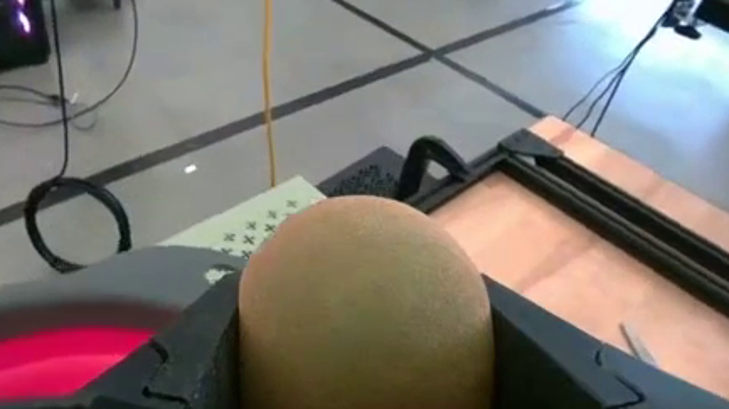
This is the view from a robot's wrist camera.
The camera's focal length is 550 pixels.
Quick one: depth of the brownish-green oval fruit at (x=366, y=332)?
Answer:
roughly 7.9 cm
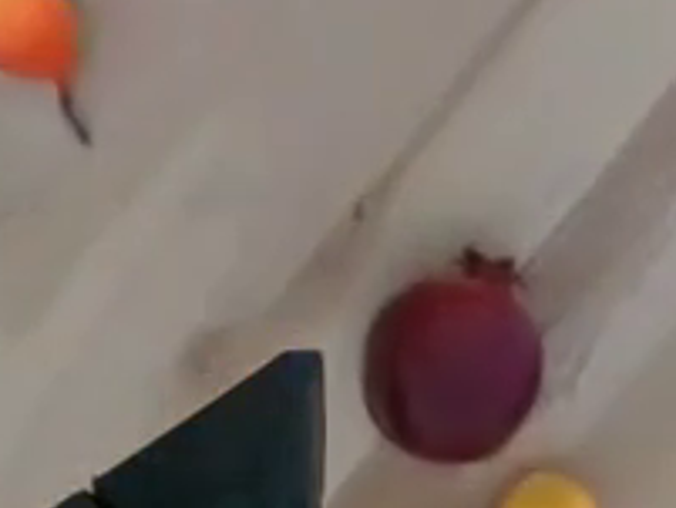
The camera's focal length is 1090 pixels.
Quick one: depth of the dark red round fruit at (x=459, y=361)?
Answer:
roughly 27.9 cm
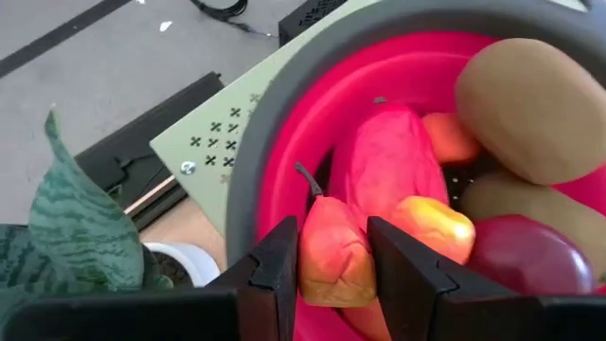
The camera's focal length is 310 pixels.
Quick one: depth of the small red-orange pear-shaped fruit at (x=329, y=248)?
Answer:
roughly 8.8 cm
